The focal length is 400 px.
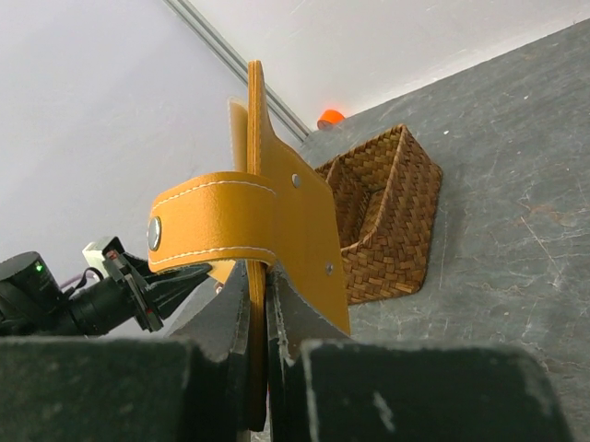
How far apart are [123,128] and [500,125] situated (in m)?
0.701

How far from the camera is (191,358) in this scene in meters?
0.034

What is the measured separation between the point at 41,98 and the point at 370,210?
673 mm

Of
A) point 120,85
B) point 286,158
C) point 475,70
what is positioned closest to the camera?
point 286,158

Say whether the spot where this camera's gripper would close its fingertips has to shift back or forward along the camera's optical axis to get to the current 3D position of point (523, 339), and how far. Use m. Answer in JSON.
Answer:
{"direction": "forward", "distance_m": 0.141}

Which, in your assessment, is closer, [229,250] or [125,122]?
[229,250]

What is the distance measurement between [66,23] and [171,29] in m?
0.216

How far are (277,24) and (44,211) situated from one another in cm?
58.9

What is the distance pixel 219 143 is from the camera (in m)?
0.936

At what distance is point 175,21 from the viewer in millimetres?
891

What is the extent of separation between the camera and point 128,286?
0.427m

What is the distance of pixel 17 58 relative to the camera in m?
0.727

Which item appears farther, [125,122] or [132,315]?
[125,122]

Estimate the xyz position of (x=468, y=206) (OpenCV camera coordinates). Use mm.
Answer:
(176, -15, 418)

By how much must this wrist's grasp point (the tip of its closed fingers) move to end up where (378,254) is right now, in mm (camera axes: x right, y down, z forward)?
(88, 13, 219)

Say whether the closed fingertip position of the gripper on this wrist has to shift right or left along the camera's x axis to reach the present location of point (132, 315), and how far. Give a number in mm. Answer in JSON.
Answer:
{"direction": "left", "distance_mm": 171}

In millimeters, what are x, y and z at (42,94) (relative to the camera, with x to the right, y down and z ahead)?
(-498, -251, 747)

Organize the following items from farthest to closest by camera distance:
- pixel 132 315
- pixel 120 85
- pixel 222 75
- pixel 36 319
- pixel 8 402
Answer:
pixel 222 75 → pixel 120 85 → pixel 132 315 → pixel 36 319 → pixel 8 402

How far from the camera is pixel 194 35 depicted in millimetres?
912

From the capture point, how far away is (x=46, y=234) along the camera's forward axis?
2.425ft

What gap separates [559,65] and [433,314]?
1.092 ft

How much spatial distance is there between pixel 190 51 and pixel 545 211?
0.817 m

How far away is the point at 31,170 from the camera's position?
2.401 feet

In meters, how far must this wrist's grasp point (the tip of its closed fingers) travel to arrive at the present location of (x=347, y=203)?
0.386

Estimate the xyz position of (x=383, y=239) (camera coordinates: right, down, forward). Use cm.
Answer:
(7.9, 1.7, 36.6)

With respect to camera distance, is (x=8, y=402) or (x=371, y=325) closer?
(x=8, y=402)

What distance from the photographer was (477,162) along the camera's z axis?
456mm
